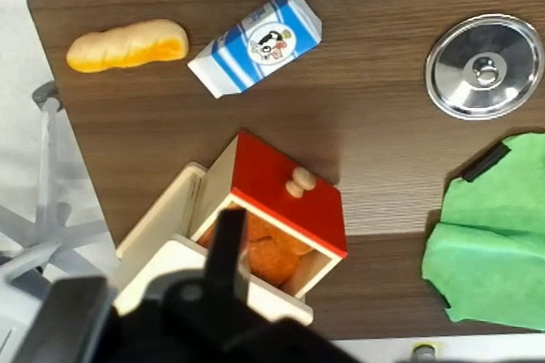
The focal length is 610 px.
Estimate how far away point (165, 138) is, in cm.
56.2
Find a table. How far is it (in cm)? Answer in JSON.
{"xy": [380, 180], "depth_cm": 58.2}
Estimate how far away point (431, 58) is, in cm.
50.3
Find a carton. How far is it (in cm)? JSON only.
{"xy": [267, 43], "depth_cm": 46.3}
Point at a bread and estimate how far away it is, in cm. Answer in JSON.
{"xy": [126, 46], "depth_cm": 48.6}
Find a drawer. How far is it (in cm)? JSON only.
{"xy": [317, 214], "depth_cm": 53.8}
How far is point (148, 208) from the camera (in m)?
0.616
